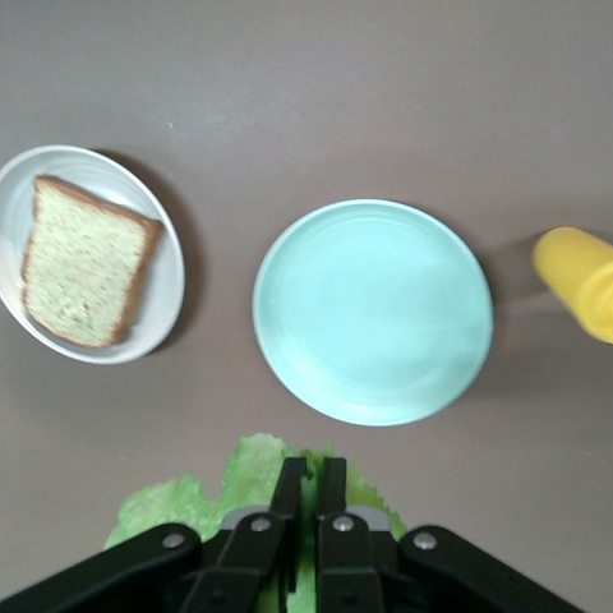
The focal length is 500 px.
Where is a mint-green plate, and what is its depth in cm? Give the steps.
Pixel: (373, 318)
Opposite edges: (253, 312), (491, 312)
Apparent size = 491 - 253 = 238 px
Actual size ≈ 19.9 cm
Depth = focal length · actual size / apparent size = 500 · 19.9 / 238 = 41.8 cm
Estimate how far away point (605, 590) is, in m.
0.49
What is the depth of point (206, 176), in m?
0.42
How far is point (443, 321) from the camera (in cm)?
42.0
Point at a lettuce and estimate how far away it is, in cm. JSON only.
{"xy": [180, 501], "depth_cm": 17.9}
